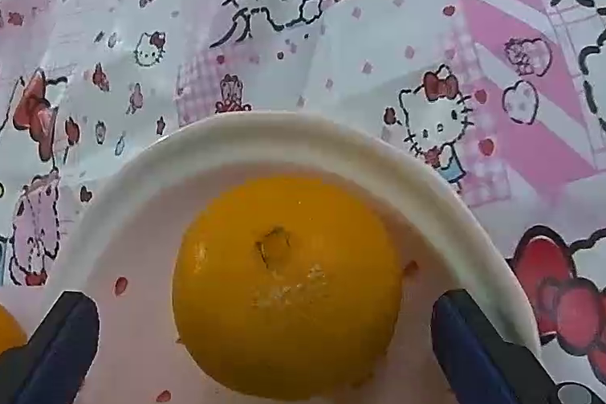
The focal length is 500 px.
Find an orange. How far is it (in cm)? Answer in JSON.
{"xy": [286, 278], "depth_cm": 11.3}
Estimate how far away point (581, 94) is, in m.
0.117
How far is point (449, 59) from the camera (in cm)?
14.4
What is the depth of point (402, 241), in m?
0.131
